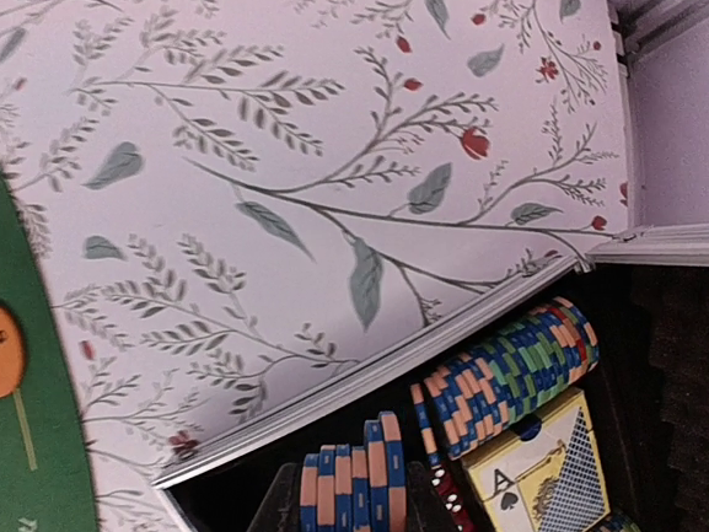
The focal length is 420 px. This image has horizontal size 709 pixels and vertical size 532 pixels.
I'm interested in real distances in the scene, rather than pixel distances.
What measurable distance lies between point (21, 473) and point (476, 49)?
0.33 m

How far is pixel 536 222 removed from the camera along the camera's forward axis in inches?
7.86

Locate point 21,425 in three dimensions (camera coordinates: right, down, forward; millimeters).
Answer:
(-169, 81, 156)

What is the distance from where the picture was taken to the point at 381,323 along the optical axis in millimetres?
187

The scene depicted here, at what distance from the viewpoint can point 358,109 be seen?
0.19 meters

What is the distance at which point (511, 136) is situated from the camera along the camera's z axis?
0.654 ft

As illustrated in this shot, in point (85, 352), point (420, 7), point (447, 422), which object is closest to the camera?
point (447, 422)

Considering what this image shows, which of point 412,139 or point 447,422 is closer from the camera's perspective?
point 447,422

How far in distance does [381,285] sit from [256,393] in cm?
7.4

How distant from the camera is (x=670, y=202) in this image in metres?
0.24

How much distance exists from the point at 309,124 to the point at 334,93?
0.066ft

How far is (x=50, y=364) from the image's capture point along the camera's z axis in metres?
0.16

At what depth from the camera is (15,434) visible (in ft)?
0.51

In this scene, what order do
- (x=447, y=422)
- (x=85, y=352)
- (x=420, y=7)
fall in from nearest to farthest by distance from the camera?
(x=447, y=422)
(x=85, y=352)
(x=420, y=7)

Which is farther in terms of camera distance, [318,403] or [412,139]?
[412,139]

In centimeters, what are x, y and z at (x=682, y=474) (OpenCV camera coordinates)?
(17.7, 11.2, 15.8)

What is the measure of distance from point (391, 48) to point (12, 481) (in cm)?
30.6

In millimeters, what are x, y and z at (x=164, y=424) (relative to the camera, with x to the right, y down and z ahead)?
(-87, 73, 170)

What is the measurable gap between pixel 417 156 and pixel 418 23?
76mm

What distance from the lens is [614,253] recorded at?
0.469ft

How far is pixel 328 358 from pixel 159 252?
8.9 cm

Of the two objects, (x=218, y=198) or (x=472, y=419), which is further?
(x=218, y=198)

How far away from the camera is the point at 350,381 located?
0.16 metres
